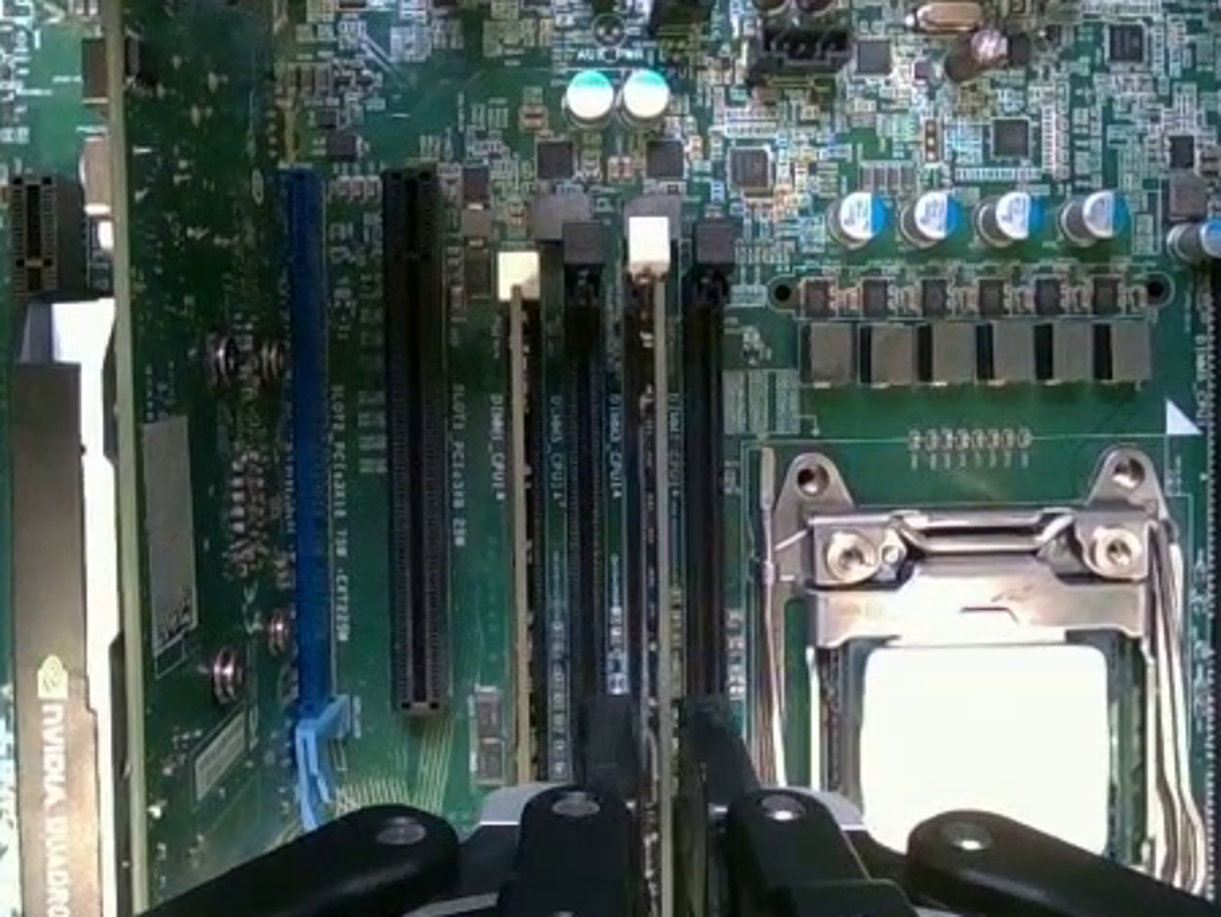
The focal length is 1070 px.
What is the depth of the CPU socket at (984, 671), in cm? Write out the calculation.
Physical span ≈ 7.3 cm
Edge pixels: (762, 675), (1183, 668)
Span in pixels = √((1183 - 762)² + (675 - 668)²) = 421 px
Distance = focal length · physical span / span in pixels = 1070 · 7.3 / 421 = 18.6 cm
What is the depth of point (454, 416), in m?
0.18
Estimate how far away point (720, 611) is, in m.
0.18
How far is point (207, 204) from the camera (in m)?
0.14
